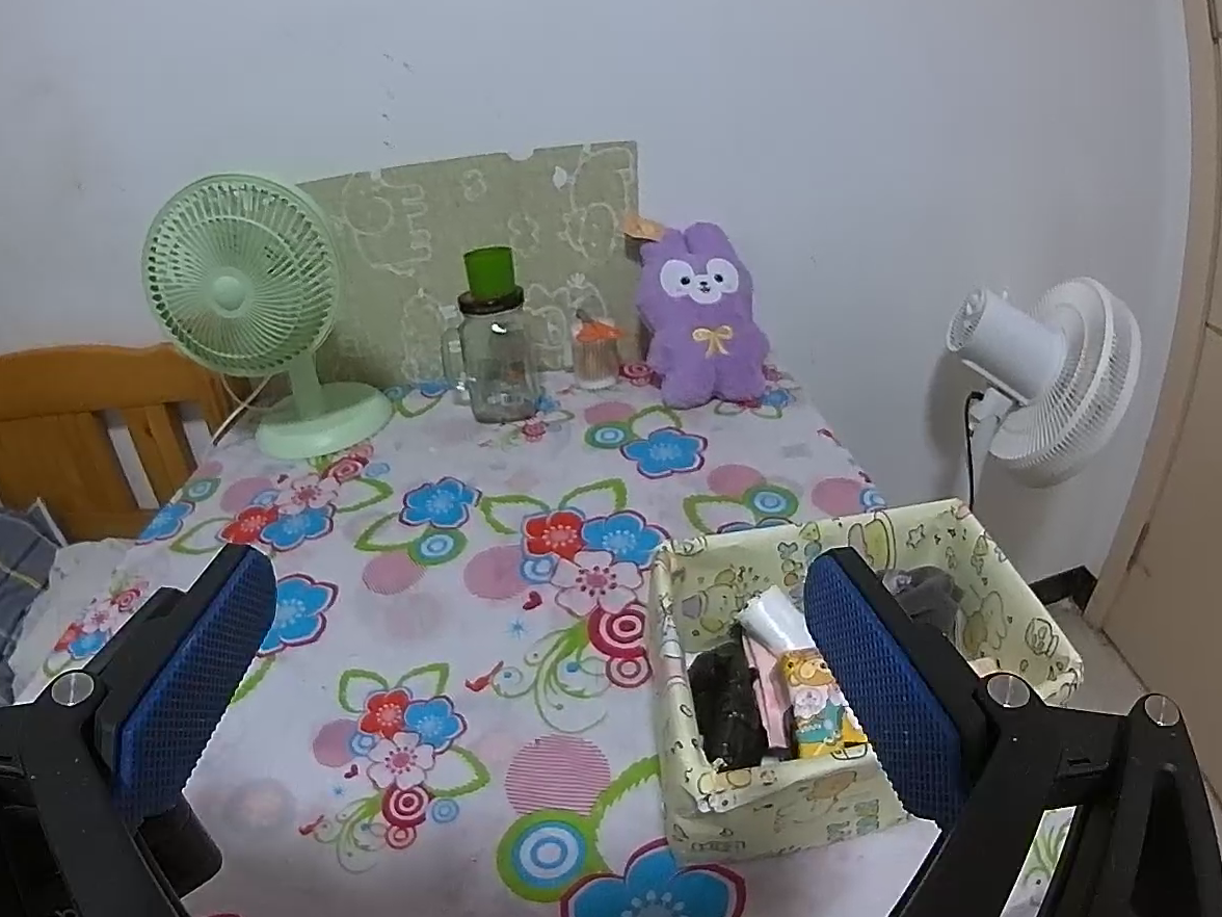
Input: How far should the jaws open to grab the purple plush rabbit in cm?
Output: 12.0 cm.
Input: What distance is there between the headboard at column 32, row 410 and the green fan at column 240, row 251 in cm?
Output: 66.5 cm.
Input: If I drew a straight line from the purple plush rabbit at column 708, row 348 to the patterned storage box at column 794, row 804, how long would it be in cm?
Output: 52.2 cm.
